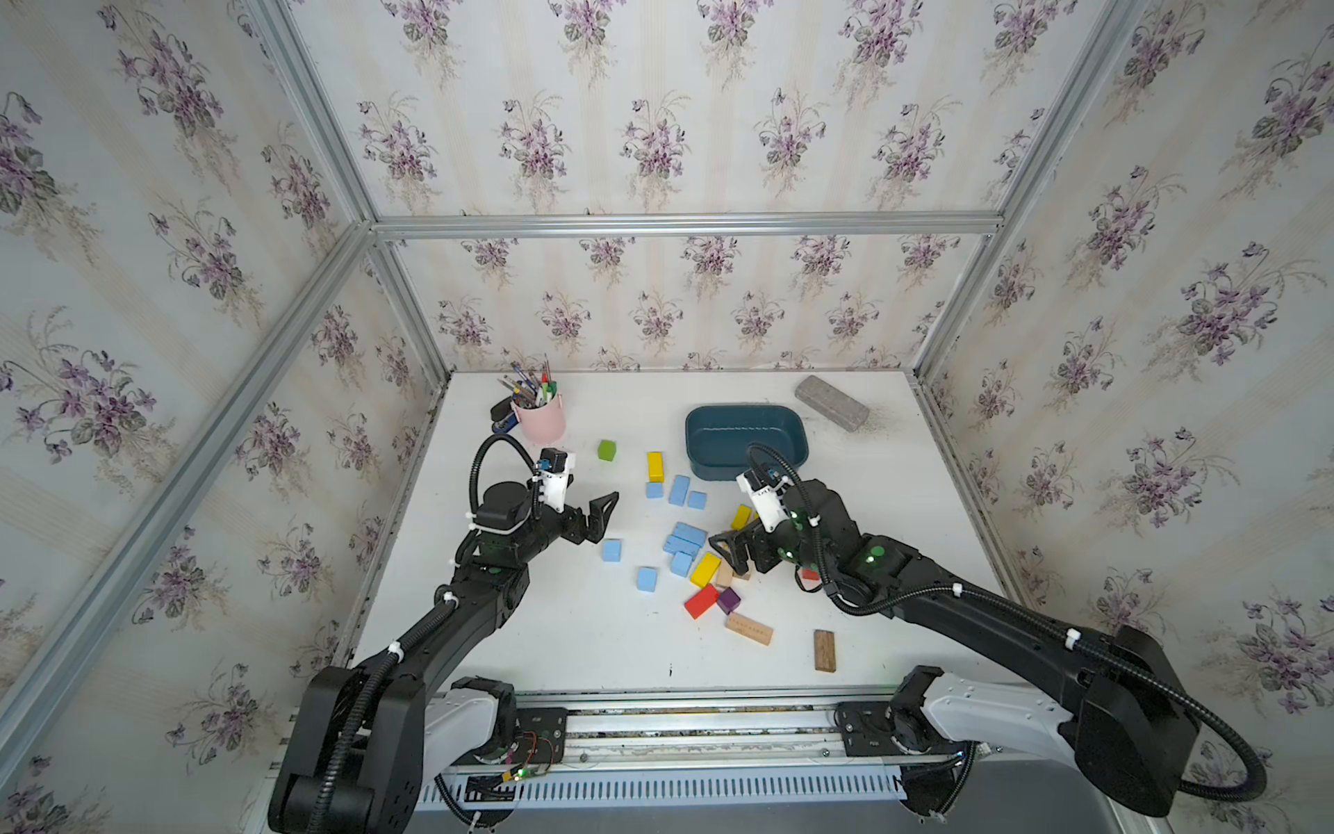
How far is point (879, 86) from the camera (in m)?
0.824
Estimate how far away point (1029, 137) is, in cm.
87.3
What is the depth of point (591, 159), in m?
0.900
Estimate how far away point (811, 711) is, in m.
0.782
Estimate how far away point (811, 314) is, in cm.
116.1
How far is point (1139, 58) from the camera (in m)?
0.723
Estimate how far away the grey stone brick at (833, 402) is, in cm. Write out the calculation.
Real size ≈ 16.5 cm
Endpoints: (800, 383), (866, 422)
Apparent size = √((866 − 800)² + (422 − 383)²) = 77 px
Focal length ≈ 510 px
Depth = focal length × real size / apparent size = 510 × 16.5 / 77 = 109.3 cm
